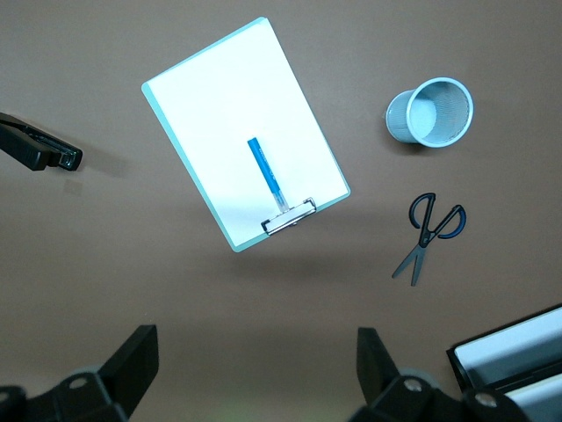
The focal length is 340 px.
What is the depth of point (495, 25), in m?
0.51
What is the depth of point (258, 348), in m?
0.61
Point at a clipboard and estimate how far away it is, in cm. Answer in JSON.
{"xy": [233, 94], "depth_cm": 53.2}
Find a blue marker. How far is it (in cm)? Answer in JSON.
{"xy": [255, 145], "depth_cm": 53.9}
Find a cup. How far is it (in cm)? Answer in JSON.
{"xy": [430, 114], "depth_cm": 52.4}
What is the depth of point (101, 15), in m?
0.51
